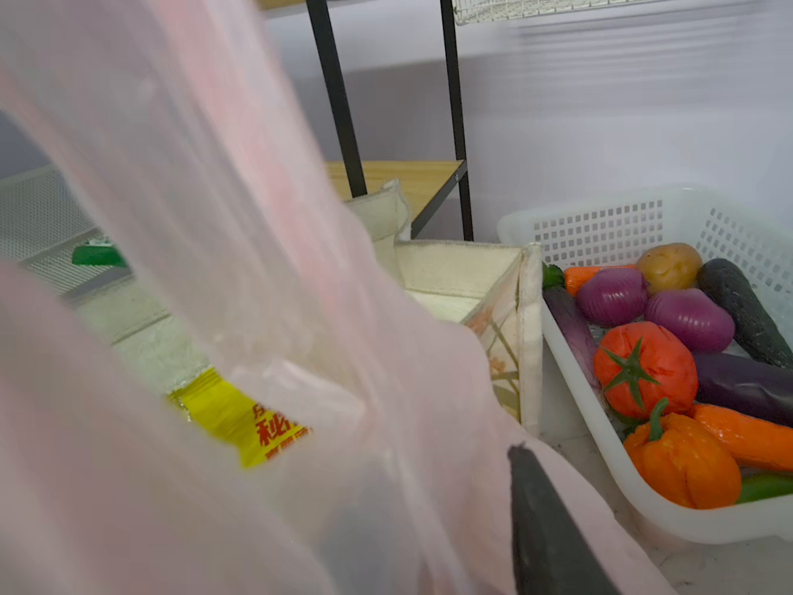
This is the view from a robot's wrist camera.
The straight-line distance between the gripper tips and the yellow crisp packet is 144 millimetres.
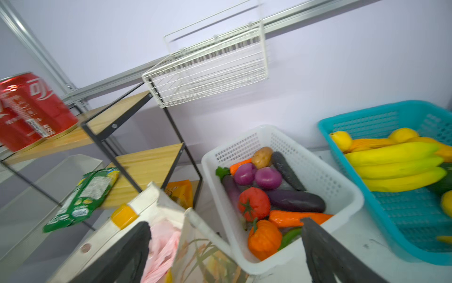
The straight-line distance between the gripper tips and the pink bag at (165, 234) is 224 millimetres.
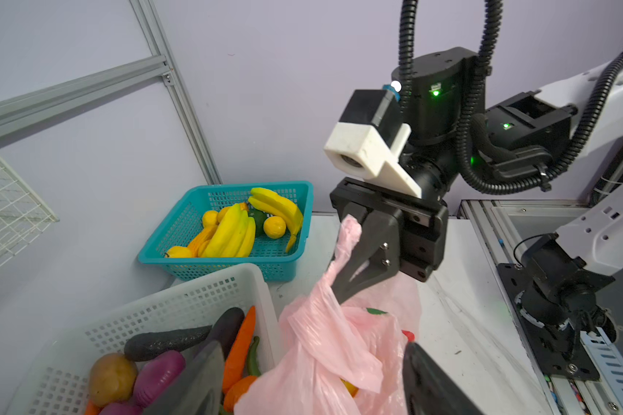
The straight-line distance between the gripper tips and the thin translucent pink plastic bag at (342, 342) is 97 millimetres.
